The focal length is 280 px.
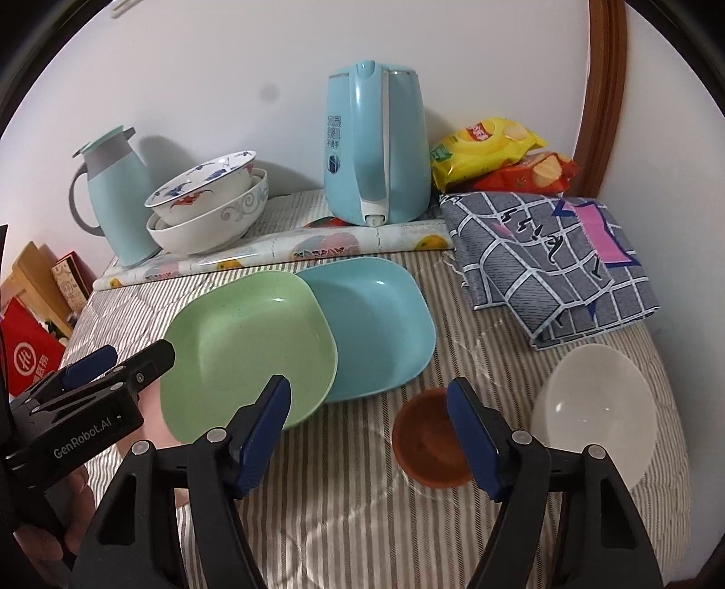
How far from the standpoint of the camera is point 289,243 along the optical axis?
0.311 metres

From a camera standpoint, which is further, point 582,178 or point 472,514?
point 582,178

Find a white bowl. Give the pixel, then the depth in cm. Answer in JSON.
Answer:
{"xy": [593, 416], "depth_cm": 18.3}

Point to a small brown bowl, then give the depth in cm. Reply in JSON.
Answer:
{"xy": [426, 448], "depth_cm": 18.7}

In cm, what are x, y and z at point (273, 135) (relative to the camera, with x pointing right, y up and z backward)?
(-15.5, 28.3, -37.2)

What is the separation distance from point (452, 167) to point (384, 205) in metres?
0.123

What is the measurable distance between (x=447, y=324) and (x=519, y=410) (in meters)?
0.107

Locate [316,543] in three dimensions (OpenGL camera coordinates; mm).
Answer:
(-38, -170, -146)

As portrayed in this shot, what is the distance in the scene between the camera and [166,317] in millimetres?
288

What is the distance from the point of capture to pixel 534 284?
0.663 ft

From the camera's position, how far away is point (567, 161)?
27.7 centimetres

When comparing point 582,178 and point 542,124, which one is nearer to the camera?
point 542,124

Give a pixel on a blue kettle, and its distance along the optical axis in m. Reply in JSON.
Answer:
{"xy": [376, 145], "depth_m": 0.219}

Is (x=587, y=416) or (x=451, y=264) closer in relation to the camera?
(x=587, y=416)

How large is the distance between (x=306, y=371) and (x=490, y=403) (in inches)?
5.92

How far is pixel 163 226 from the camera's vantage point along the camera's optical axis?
30.0 centimetres

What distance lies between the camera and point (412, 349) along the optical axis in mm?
229

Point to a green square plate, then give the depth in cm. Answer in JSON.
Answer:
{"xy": [248, 353], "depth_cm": 21.0}

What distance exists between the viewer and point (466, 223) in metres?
0.258

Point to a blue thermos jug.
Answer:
(118,195)

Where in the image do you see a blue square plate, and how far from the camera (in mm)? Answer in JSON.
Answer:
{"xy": [380, 325], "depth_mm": 256}

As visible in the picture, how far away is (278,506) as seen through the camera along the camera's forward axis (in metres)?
0.165

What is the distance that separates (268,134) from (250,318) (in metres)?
0.331
